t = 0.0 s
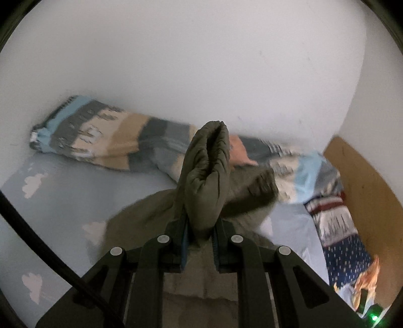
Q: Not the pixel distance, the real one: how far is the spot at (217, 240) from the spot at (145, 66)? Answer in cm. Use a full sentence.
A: Measured point to point, the spot at (217, 240) and the spot at (145, 66) are 102.8 centimetres apart.
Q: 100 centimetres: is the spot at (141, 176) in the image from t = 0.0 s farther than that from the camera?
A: No.
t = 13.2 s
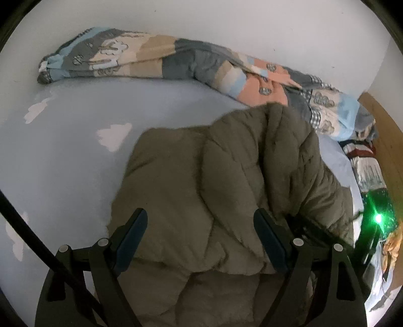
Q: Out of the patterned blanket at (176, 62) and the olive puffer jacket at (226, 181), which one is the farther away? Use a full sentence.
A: Of the patterned blanket at (176, 62) and the olive puffer jacket at (226, 181), the more remote from the camera is the patterned blanket.
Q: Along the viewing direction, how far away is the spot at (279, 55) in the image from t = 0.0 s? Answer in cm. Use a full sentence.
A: Seen from the camera, the spot at (279, 55) in the image from t = 0.0 s lies at a depth of 67.9 centimetres.
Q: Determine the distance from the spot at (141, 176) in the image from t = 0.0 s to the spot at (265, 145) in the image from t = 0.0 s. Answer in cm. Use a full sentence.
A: The distance separating the spot at (141, 176) in the image from t = 0.0 s and the spot at (265, 145) in the image from t = 0.0 s is roughly 57.7 centimetres.
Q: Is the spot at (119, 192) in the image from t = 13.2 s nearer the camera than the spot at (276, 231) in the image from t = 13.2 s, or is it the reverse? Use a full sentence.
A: Looking at the spot at (119, 192) in the image from t = 13.2 s and the spot at (276, 231) in the image from t = 13.2 s, what sits nearer the lens is the spot at (276, 231) in the image from t = 13.2 s.
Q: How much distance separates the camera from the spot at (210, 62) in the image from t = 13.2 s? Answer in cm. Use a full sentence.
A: The range from the camera to the spot at (210, 62) in the image from t = 13.2 s is 40.6 centimetres.
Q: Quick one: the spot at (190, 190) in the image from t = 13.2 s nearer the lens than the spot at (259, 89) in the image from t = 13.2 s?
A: Yes.
